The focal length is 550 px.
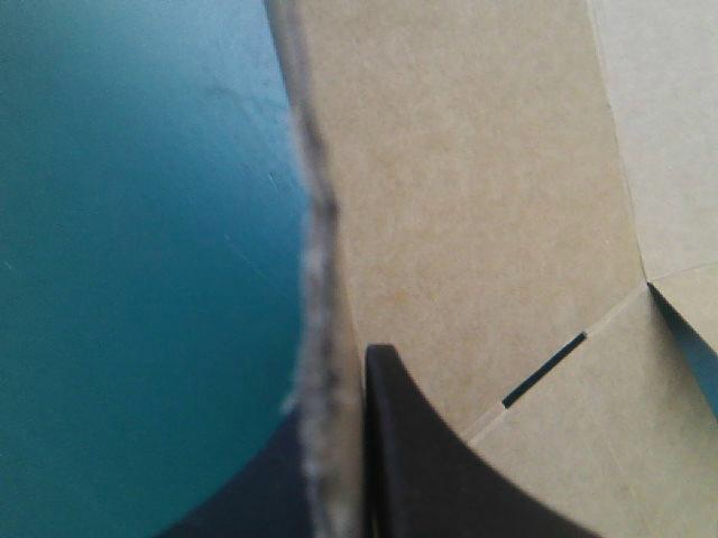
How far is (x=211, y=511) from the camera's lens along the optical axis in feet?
0.208

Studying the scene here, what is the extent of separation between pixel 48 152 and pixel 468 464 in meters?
0.303

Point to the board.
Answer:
[470,224]

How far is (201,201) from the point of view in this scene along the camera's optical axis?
0.296 m

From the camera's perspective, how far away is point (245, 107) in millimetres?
294

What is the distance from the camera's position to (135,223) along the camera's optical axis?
0.986ft

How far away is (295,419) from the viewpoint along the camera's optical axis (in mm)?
88

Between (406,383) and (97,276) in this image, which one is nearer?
(406,383)

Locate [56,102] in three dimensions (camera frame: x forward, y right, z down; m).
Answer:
(0.304, -0.161, -0.076)

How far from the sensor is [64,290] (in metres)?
0.306

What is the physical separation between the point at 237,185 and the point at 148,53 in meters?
0.086

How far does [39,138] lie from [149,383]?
5.77 inches

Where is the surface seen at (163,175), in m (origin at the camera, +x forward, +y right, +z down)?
(0.298, -0.102, -0.036)

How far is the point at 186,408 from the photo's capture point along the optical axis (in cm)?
30.0

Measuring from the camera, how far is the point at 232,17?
0.967 feet

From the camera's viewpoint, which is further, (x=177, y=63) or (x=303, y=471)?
(x=177, y=63)

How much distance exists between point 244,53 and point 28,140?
12.8 cm
